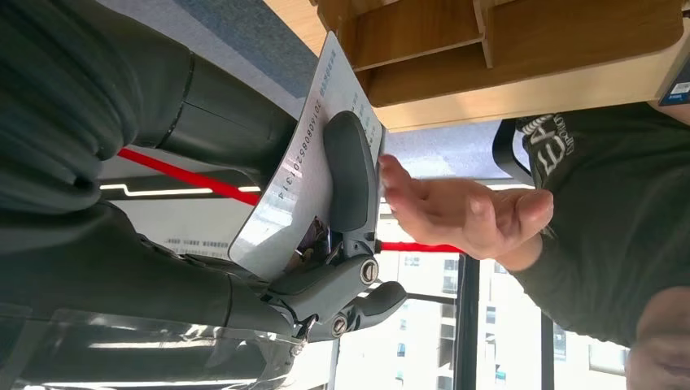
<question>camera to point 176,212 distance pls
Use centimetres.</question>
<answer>412.0 centimetres</answer>
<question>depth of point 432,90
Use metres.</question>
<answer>0.264 metres</answer>
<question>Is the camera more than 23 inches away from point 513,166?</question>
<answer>yep</answer>
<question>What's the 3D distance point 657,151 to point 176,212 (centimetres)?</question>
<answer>432.3 centimetres</answer>
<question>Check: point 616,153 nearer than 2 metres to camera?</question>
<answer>yep</answer>
